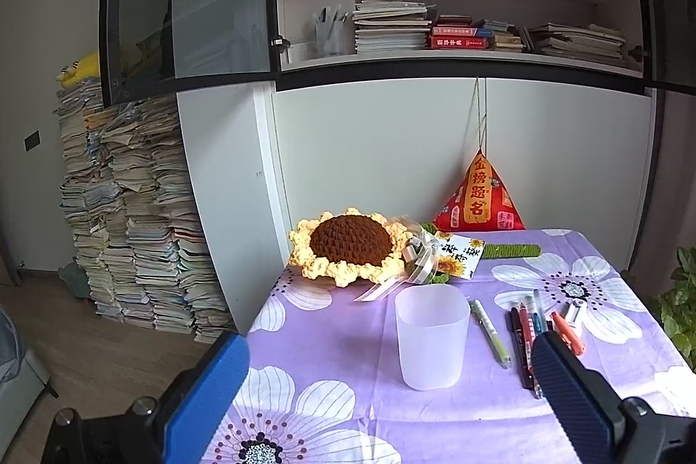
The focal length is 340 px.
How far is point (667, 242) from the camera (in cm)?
77.5
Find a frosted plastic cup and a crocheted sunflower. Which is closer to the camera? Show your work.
Frosted plastic cup: at (430, 314), depth ≈ 35.2 cm
Crocheted sunflower: at (348, 247), depth ≈ 51.0 cm
Comparison: 35.2 < 51.0
Answer: frosted plastic cup
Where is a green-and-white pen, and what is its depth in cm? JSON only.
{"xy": [485, 319], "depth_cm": 42.7}
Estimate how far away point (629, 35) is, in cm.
69.0
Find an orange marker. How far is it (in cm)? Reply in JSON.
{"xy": [558, 321], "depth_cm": 38.4}
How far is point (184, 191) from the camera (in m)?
0.87
